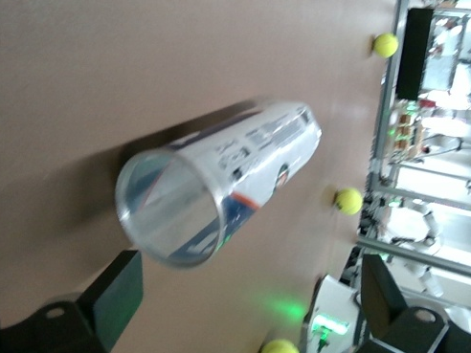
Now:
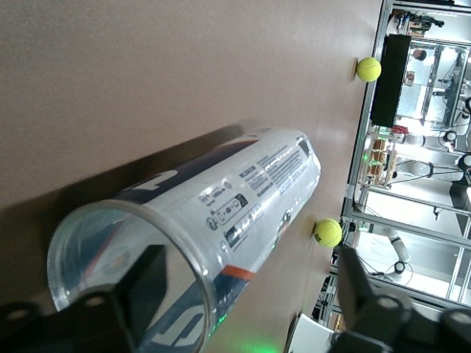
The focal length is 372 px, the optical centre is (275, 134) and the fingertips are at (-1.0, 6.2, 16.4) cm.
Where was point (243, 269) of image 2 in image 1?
[246, 198]
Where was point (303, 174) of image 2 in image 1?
[302, 138]
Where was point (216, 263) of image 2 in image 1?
[225, 190]
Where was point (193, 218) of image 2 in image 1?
[210, 161]
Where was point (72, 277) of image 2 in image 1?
[132, 200]
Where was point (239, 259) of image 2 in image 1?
[243, 190]
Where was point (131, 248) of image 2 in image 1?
[171, 189]
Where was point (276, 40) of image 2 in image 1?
[282, 25]
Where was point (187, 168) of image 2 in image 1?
[207, 130]
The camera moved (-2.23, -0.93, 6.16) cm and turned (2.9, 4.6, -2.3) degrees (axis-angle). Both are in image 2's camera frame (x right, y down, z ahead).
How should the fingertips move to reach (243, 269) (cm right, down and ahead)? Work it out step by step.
Match in image 1: (246, 198)
Lens distortion: small
Corrected for the turn = (246, 198) rotated by (-2.9, -4.6, 2.3) degrees = (212, 216)
Shift in y = 216 - 269 = -53 px
Pixels from centre = 216 - 134 = 82 px
Depth = (focal length * move down - pixels from centre * move ahead) / shift = (372 * (-0.93) - 82 * 6.16) / (-53) = (-345.96 - 505.12) / (-53) = -851.08 / (-53) = 16.1 cm
Right of the camera = (x - centre x) * depth / focal length = (243 - 275) * 16.1 / 372 = -1.4 cm
Down from the camera = (y - centre y) * depth / focal length = (269 - 134) * 16.1 / 372 = 5.8 cm
Offset = (right, down, depth) - fingertips = (-1.4, 5.8, 16.1) - (-1.0, 6.2, 16.4) = (-0.4, -0.4, -0.3) cm
Between the fingers? yes
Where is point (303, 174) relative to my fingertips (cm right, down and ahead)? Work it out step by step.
Match in image 1: (302, 138)
Lens distortion: small
Corrected for the turn = (302, 138) rotated by (-2.9, -4.6, 2.3) degrees = (272, 157)
Shift in x = 272 - 303 = -31 px
Pixels from centre = 272 - 275 = -3 px
Depth = (focal length * move right - pixels from centre * move ahead) / shift = (372 * (-2.23) - (-3) * 6.16) / (-31) = (-829.56 - (-18.48)) / (-31) = -811.08 / (-31) = 26.2 cm
Right of the camera = (x - centre x) * depth / focal length = (303 - 275) * 26.2 / 372 = 2.0 cm
Down from the camera = (y - centre y) * depth / focal length = (174 - 134) * 26.2 / 372 = 2.8 cm
Offset = (right, down, depth) - fingertips = (2.0, 2.8, 26.2) - (-1.0, 6.2, 16.4) = (3.0, -3.4, 9.8) cm
Between the fingers? no
